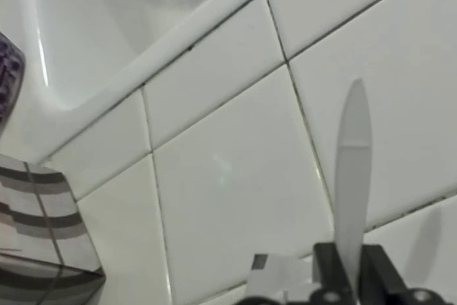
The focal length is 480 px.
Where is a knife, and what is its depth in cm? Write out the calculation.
Position in the image: (353, 171)
Edges: (334, 182), (370, 185)
Size in pixels = √((370 - 334)² + (185 - 182)²) = 36 px
True size ≈ 1.2 cm
Distance = focal length · true size / size in pixels = 480 · 1.2 / 36 = 16.0 cm
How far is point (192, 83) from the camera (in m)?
0.321
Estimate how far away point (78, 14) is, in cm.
55.0
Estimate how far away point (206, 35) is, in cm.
32.4
